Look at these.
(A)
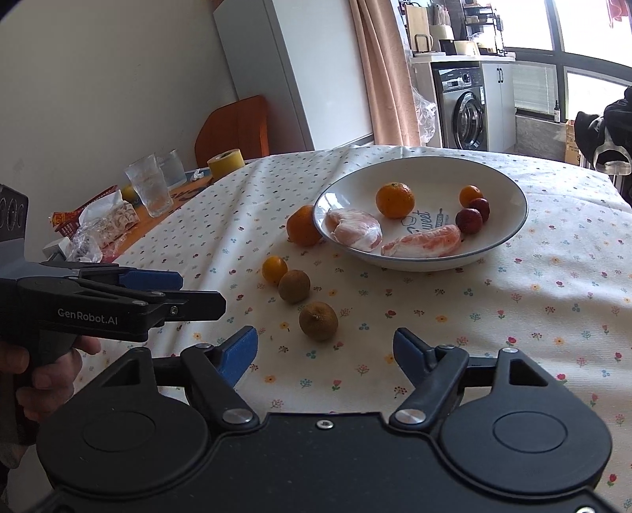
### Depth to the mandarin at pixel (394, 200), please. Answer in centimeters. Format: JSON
{"estimate_cm": 28.2}

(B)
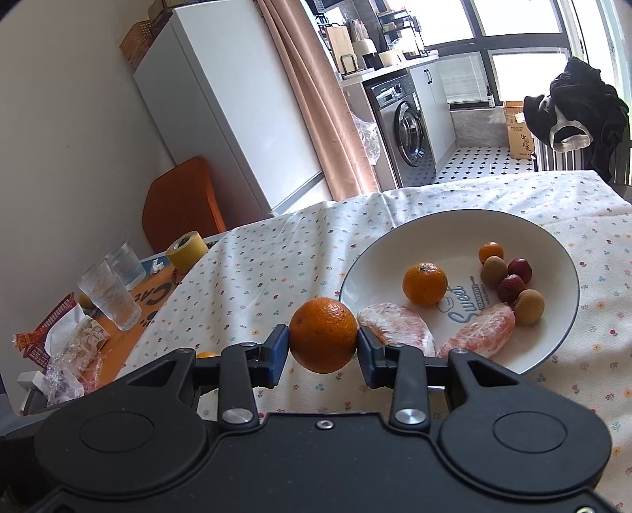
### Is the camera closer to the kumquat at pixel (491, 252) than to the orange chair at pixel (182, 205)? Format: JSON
{"estimate": true}

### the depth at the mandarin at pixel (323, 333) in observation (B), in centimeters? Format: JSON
{"estimate_cm": 12.6}

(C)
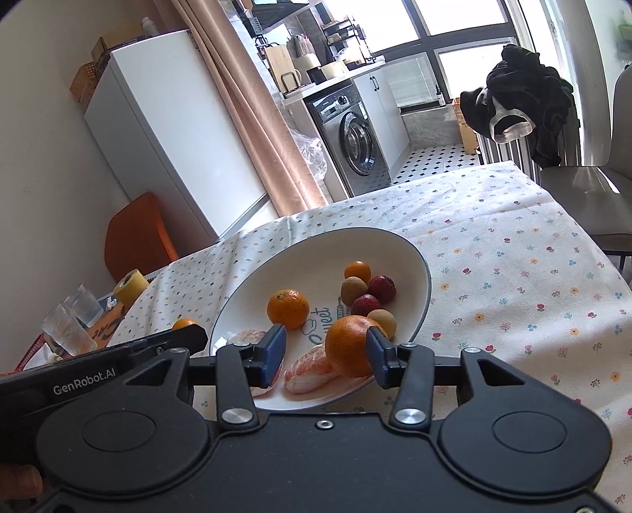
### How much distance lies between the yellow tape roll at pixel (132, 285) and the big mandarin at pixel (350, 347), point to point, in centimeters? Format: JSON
{"estimate_cm": 54.0}

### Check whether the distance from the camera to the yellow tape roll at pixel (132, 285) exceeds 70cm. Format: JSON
{"estimate": false}

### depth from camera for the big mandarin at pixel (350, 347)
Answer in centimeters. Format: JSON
{"estimate_cm": 17.1}

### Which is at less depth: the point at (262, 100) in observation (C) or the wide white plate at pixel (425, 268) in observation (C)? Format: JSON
{"estimate": "wide white plate at pixel (425, 268) in observation (C)"}

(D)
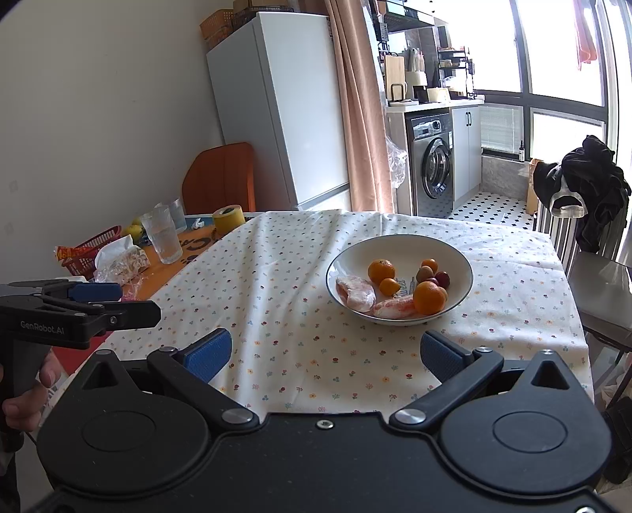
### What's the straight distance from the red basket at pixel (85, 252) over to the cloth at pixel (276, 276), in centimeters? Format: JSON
{"estimate_cm": 59.8}

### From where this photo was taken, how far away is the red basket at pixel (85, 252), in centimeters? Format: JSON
{"estimate_cm": 62.1}

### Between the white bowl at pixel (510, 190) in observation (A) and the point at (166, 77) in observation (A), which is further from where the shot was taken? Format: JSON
{"estimate": "point at (166, 77) in observation (A)"}

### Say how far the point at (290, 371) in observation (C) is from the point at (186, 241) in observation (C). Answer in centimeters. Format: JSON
{"estimate_cm": 109.6}

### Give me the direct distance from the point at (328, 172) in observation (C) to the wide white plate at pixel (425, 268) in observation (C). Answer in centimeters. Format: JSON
{"estimate_cm": 148.4}

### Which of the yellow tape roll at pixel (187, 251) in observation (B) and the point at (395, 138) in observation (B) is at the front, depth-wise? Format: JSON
{"estimate": "yellow tape roll at pixel (187, 251) in observation (B)"}

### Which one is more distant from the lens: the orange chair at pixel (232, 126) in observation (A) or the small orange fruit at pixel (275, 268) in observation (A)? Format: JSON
{"estimate": "orange chair"}

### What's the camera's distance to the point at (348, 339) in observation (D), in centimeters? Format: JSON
{"estimate_cm": 35.8}

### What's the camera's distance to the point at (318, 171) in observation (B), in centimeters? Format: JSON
{"estimate_cm": 120.8}

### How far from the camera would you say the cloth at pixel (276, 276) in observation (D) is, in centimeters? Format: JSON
{"estimate_cm": 51.1}

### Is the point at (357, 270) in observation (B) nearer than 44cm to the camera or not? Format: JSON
{"estimate": true}

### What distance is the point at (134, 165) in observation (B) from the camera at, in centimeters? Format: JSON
{"estimate_cm": 108.2}

